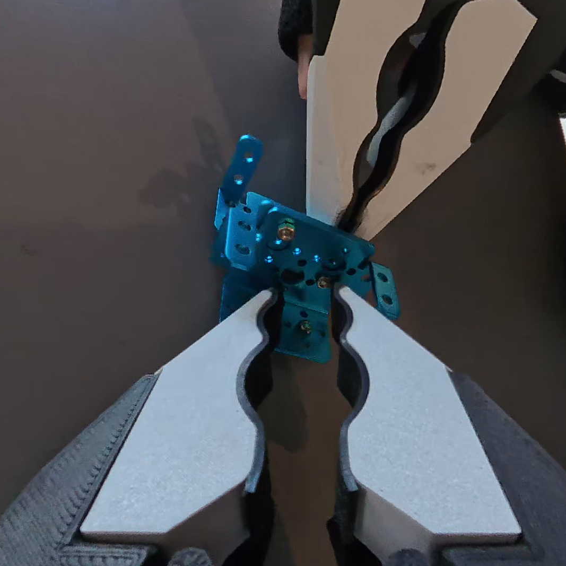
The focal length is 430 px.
<question>How far from the camera would you say pixel (137, 458) is?</question>
<answer>7.5 cm</answer>
<question>Which has more distance from the camera: the dark table at (21, 206) or pixel (146, 485)?</question>
<answer>The dark table at (21, 206)</answer>
<question>So which is further, pixel (198, 64) or the blue metal bracket assembly at (291, 261)?</question>
<answer>Pixel (198, 64)</answer>
<question>How far is pixel (43, 550) from me, looking through this camera?</question>
<answer>6.0 cm</answer>
